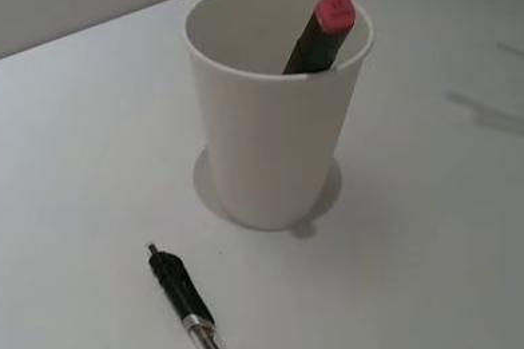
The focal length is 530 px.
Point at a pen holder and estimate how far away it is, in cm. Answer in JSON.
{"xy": [272, 131], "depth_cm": 23.8}
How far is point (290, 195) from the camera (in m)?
0.28
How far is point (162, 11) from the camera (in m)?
0.47
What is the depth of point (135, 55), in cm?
42.2
